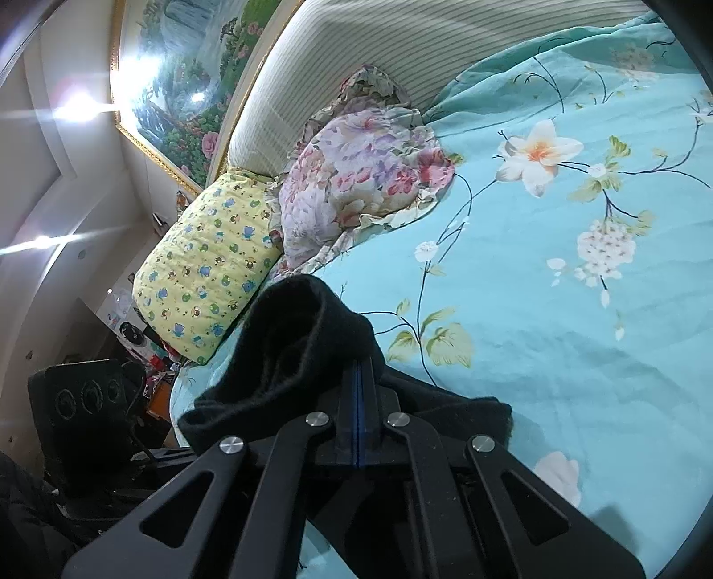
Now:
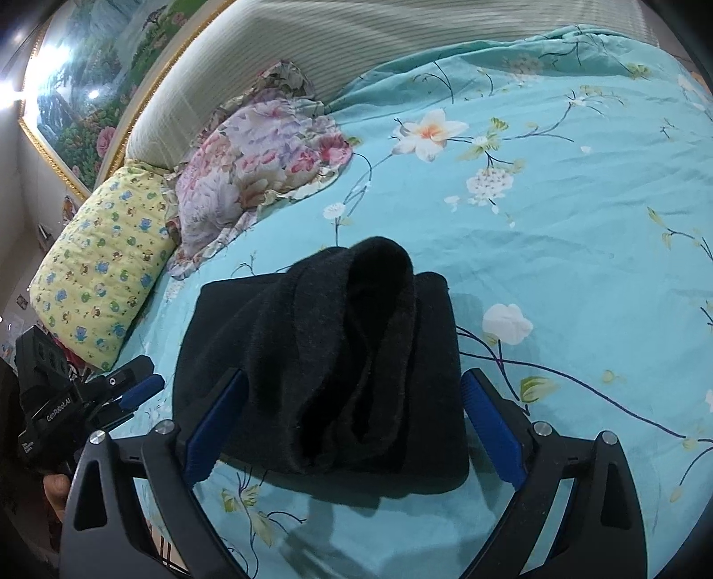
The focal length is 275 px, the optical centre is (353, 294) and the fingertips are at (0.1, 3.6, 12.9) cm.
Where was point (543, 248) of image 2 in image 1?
[646, 387]
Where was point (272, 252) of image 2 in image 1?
[359, 289]
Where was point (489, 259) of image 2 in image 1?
[576, 384]
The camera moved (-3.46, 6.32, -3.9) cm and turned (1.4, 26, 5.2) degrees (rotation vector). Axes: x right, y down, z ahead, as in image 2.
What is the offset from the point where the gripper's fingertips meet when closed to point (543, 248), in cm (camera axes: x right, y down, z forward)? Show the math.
Match in image 1: (646, 387)
Lens distortion: too large to triangulate
Estimated depth: about 15.0 cm
Right of the camera: about 12.8 cm
Down from the camera: about -3.1 cm
From the fingertips = (right, down, depth) - fingertips = (12.8, -3.1, 15.0) - (0.1, 3.6, 12.9) = (12.7, -6.7, 2.1) cm
Is that point where the fingertips would close? no
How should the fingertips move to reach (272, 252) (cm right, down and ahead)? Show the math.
Match in image 1: (359, 289)
Lens distortion: small
With the camera's turn undone = (359, 289) rotated by (-1.4, -26, -5.2) degrees = (226, 301)
Parallax in y = 301 - 252 = 49 px
Pixels from centre = 301 - 294 = 7 px
Depth = (focal length * move down - pixels from centre * move ahead) / parallax = (275 * 6.32 - 7 * (-3.9)) / 49 = (1738 - (-27.3)) / 49 = 1765.3 / 49 = 36.0 cm
Right of the camera: about -11.1 cm
Down from the camera: about -5.7 cm
From the fingertips = (right, down, depth) - fingertips = (-11.1, -5.7, 36.0) - (0.1, 3.6, 12.9) = (-11.2, -9.3, 23.1) cm
Is that point where the fingertips would close? no
